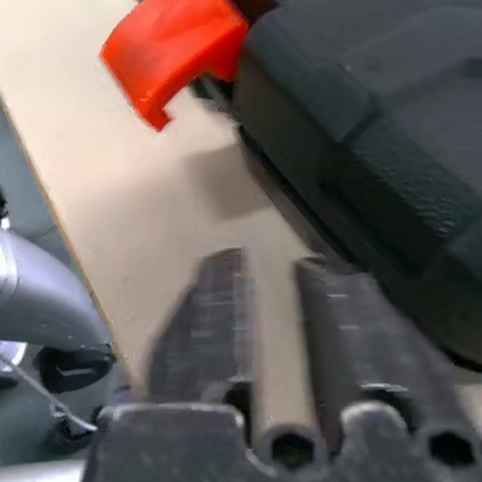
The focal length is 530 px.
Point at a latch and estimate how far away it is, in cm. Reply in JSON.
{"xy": [175, 37], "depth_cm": 13.7}
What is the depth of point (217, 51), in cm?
13.6
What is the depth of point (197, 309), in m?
0.082
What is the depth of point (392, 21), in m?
0.128
